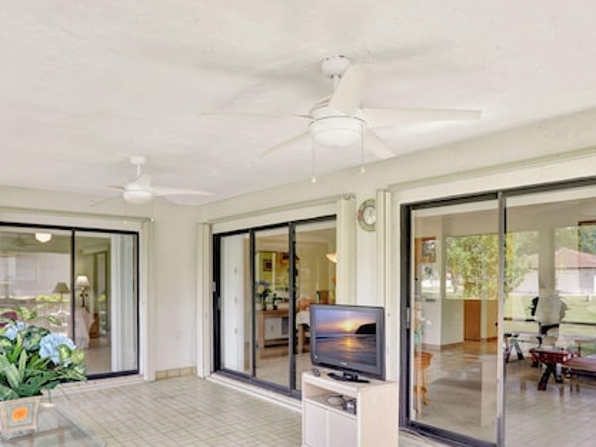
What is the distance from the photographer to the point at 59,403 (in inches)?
222

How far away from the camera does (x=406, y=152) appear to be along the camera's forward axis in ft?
13.9

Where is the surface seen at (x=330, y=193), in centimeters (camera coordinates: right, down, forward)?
(35, -31, 509)

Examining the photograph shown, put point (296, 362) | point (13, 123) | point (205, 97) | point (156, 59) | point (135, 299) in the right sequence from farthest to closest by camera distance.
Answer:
1. point (135, 299)
2. point (296, 362)
3. point (13, 123)
4. point (205, 97)
5. point (156, 59)

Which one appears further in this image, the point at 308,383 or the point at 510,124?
the point at 308,383

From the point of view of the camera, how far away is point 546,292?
12.6ft

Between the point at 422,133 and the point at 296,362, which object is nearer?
the point at 422,133

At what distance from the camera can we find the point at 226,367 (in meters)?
6.93

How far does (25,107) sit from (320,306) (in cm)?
271

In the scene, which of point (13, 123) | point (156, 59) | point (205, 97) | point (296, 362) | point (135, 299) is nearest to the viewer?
point (156, 59)

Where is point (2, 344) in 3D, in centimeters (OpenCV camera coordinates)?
(-151, 62, 245)

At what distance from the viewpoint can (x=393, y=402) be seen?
3.69 meters

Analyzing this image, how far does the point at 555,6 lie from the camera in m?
1.97

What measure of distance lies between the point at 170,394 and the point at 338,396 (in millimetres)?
2847

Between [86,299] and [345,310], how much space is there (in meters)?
4.23

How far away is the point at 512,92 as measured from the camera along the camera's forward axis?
287cm

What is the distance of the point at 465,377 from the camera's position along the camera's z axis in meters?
4.99

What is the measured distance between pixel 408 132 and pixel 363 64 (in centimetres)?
129

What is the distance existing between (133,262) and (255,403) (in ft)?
9.30

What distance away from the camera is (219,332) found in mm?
7052

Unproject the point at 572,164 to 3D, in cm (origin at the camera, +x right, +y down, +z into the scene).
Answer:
(184, -39, 321)

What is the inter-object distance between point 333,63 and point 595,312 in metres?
2.89
